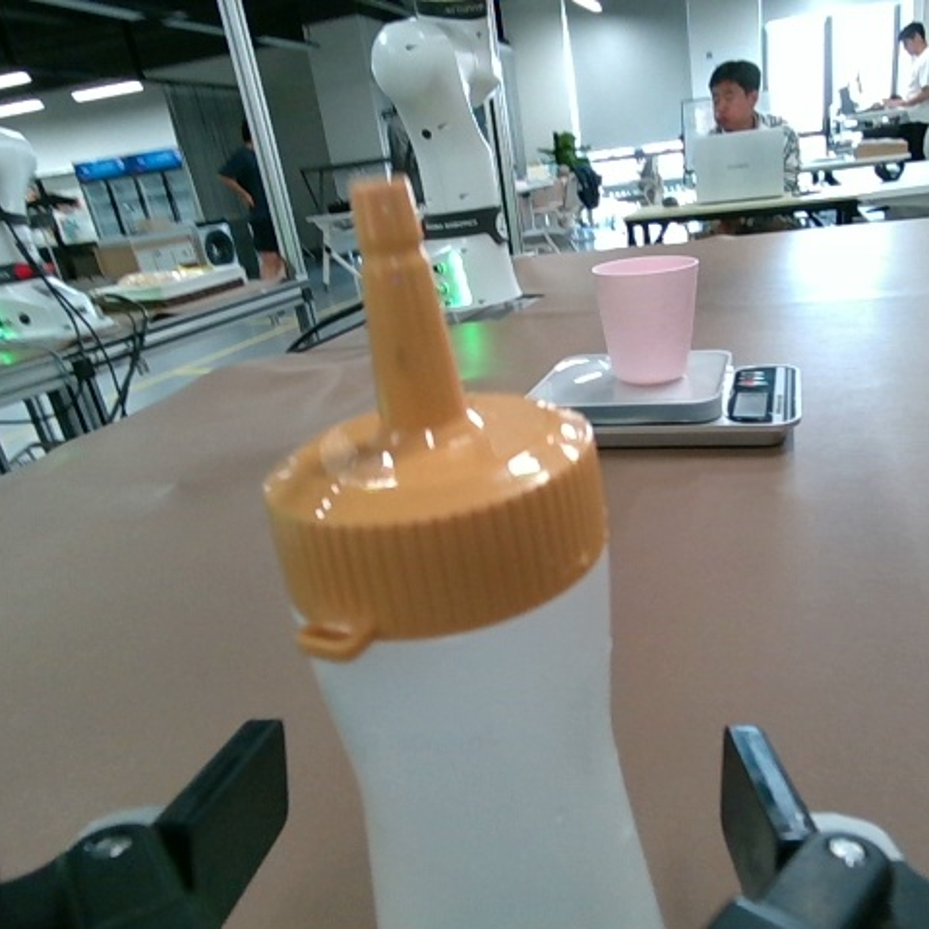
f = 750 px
Input: Would it be correct to say the ribbed orange plastic cap at pixel (x=446, y=511) sits farther from the lens than the cup?
A. no
B. yes
Output: A
Input: After the wrist spins the camera half a turn around its viewing axis, where would the cup be relative to the ribbed orange plastic cap at pixel (x=446, y=511): right or left?
A. left
B. right
Output: A
Input: If the frame were rotated by one half-turn, where would the cup sit relative to the ribbed orange plastic cap at pixel (x=446, y=511), right or left?
A. left
B. right
Output: A
Input: To make the ribbed orange plastic cap at pixel (x=446, y=511) as far from the camera as the cup, which way would the ribbed orange plastic cap at pixel (x=446, y=511) need to move, toward the camera or away from the camera?
A. away from the camera
B. toward the camera
Output: A
